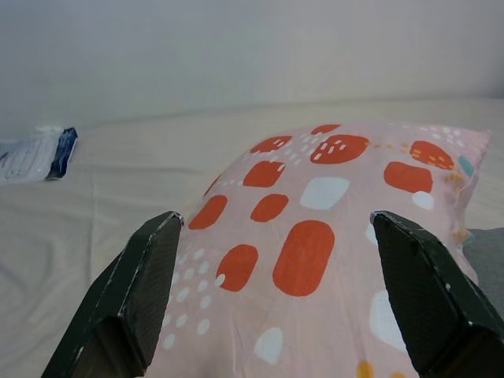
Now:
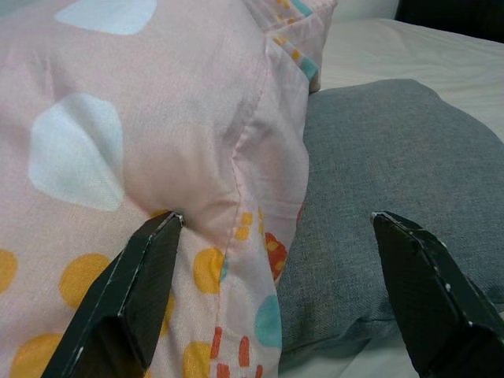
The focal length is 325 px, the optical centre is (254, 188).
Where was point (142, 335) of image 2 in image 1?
on the gripper
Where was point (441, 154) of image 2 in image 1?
out of view
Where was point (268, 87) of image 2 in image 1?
hidden
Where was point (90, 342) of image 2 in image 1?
on the gripper
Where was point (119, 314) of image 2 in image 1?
on the gripper
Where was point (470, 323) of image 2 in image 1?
on the gripper
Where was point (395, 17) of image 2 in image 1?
out of view
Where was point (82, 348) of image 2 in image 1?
on the gripper
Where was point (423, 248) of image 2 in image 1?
on the gripper
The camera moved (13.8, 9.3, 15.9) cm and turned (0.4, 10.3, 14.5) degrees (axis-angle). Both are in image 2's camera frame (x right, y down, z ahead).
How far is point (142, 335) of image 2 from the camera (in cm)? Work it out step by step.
Same point in image 1: it moves with the camera, so can't triangulate
Estimated depth ≈ 7.3 cm
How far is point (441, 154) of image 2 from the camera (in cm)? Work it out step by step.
Same point in image 1: out of view, so can't triangulate
Estimated depth ≈ 22.1 cm
